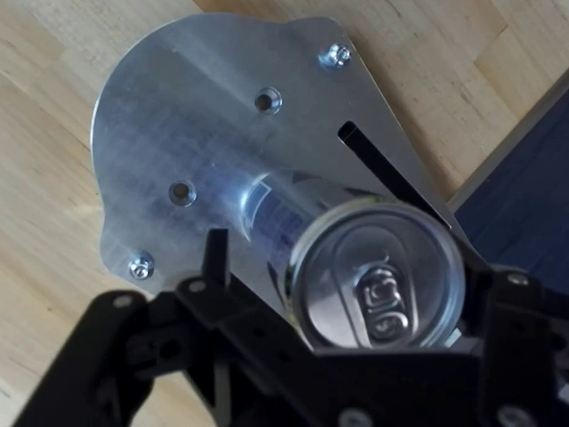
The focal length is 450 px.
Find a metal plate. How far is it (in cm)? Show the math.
Position in the image: (181, 128)
Endpoints: (104, 221), (382, 96)
Size in the image = √((382 − 104)² + (221 − 96)²) = 305 px
Physical size ≈ 17.6 cm
Depth = focal length × physical size ÷ size in the image = 450 × 17.6 ÷ 305 = 26.0 cm
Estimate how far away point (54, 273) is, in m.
0.27
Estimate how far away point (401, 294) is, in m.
0.15
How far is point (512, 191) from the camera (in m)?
1.23
